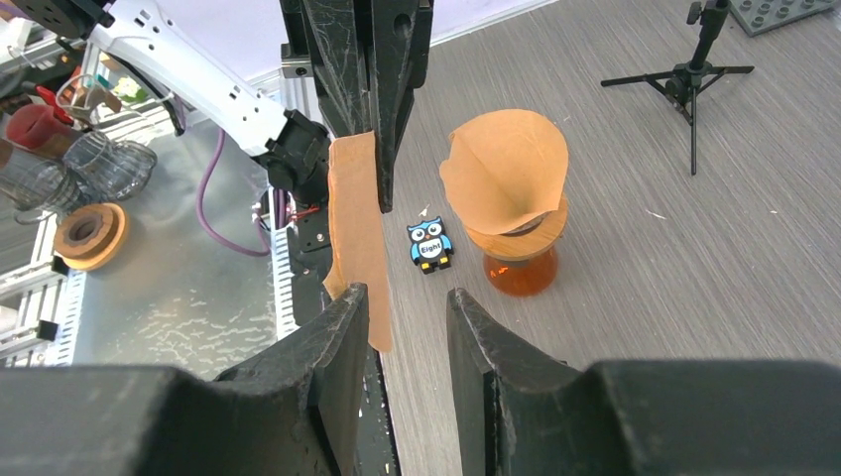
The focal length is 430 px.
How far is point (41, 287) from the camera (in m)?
0.721
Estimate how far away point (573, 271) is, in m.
0.518
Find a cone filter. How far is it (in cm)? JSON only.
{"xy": [506, 171], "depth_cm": 39.8}
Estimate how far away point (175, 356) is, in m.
0.597
